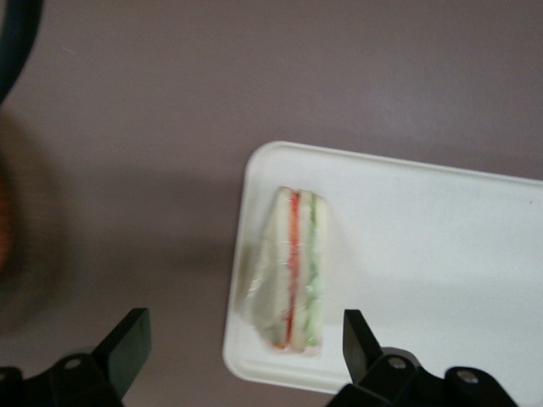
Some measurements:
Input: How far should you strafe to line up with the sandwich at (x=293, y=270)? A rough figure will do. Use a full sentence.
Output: The horizontal offset in the image from the tool tip to the sandwich at (x=293, y=270) is 3 cm right.
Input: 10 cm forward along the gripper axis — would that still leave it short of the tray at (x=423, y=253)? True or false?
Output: True
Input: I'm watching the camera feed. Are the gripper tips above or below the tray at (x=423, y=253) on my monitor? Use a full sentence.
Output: The gripper tips appear below the tray at (x=423, y=253) in the image.
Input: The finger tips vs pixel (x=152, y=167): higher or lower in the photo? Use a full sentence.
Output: The finger tips are lower in the photo.
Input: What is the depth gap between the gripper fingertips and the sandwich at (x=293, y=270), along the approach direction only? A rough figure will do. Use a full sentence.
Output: To be level with the sandwich at (x=293, y=270), the gripper must still advance 12 cm.
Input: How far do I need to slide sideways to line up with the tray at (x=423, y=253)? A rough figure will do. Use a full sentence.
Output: The arm's lateral step to align the jaws with the tray at (x=423, y=253) is 17 cm right.
